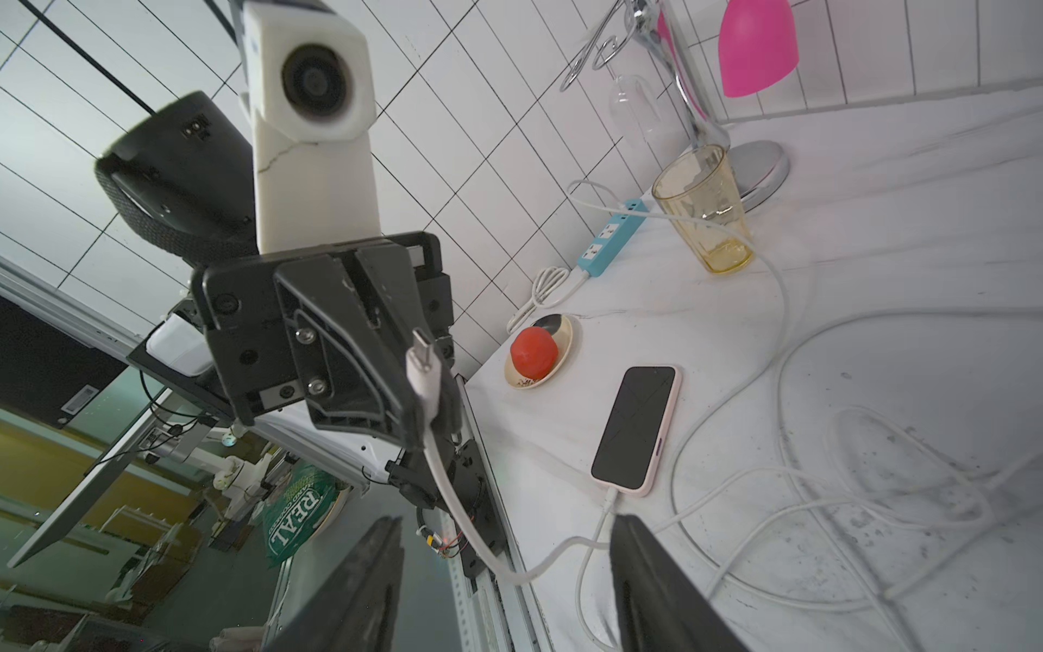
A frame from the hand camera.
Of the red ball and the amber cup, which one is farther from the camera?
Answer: the red ball
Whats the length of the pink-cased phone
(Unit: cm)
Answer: about 14.9 cm
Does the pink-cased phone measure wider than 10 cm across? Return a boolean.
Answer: false
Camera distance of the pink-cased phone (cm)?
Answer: about 43.3 cm
